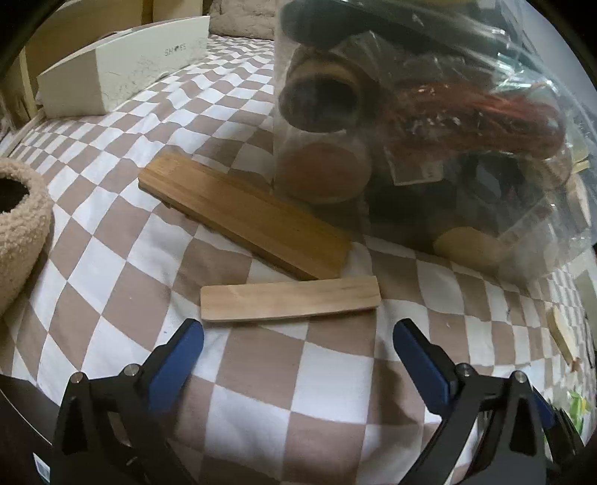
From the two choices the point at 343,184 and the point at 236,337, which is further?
the point at 343,184

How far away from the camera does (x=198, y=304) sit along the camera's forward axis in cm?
9.8

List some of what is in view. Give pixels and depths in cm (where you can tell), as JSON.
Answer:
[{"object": "clear plastic container", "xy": [428, 123]}, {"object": "darker wooden board", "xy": [243, 214], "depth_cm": 12.4}, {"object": "white shoe box", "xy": [123, 67]}, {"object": "pale wooden strip", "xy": [290, 302], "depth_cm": 10.4}, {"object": "fluffy beige slipper", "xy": [20, 223]}]

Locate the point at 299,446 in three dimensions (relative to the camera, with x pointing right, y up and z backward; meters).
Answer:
(0.001, -0.080, -0.071)

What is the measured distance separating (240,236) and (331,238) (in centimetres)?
5.0

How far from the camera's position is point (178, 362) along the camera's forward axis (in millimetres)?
72

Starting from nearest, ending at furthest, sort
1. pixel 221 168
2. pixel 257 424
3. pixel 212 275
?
pixel 257 424
pixel 212 275
pixel 221 168

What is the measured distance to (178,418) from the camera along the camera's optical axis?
0.226 feet

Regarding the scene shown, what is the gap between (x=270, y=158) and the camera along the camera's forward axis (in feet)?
0.543

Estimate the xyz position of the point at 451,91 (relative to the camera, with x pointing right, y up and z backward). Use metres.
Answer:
(0.061, 0.064, -0.056)

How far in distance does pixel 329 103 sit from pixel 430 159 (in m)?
0.054

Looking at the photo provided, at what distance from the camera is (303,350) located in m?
0.096

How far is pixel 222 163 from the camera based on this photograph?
153 mm

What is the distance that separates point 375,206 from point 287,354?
95 millimetres

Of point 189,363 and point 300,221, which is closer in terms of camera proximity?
point 189,363

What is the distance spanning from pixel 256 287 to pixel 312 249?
1.40 inches

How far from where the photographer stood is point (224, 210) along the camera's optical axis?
12.3cm

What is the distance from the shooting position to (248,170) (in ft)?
0.505
